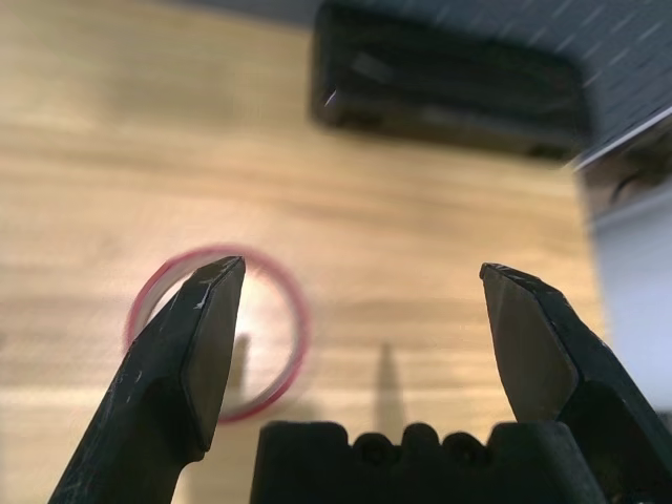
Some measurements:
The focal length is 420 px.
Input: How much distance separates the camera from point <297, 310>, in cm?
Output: Around 26.0cm.
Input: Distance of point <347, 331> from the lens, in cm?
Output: Around 26.5cm.
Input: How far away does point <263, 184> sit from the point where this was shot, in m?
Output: Around 0.275m.
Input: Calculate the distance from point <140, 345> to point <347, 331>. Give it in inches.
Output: Around 7.5in.
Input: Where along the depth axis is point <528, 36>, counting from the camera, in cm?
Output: Around 29.8cm.
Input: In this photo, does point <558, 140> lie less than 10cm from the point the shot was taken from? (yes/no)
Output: No.
